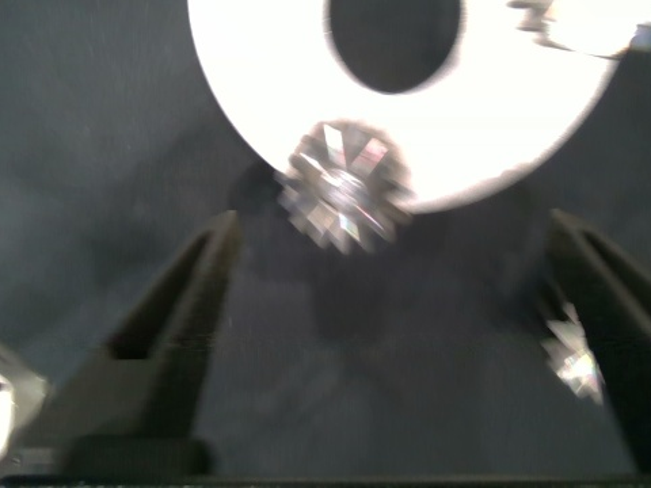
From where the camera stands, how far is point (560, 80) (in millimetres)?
147

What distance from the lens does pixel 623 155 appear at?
16.1 centimetres

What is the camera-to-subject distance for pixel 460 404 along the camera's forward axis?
22.6cm

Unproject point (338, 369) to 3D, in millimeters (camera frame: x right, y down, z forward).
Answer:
(7, 64, 225)

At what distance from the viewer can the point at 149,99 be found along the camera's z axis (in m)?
0.174

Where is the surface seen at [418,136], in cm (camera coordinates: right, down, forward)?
(3.5, -4.0, 16.2)

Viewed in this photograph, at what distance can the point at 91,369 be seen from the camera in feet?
0.259

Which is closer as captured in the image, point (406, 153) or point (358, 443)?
point (406, 153)

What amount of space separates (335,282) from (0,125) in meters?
0.153

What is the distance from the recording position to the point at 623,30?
11.6 centimetres

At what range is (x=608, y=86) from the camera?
0.151 metres

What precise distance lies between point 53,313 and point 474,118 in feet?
0.718

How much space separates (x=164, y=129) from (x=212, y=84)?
1.25 inches

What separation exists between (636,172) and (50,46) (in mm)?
228

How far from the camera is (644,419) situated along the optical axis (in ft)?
0.260

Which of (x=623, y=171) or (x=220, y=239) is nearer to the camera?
(x=220, y=239)

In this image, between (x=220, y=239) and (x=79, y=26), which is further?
(x=79, y=26)

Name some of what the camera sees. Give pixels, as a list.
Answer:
- loose silver gear (574,355)
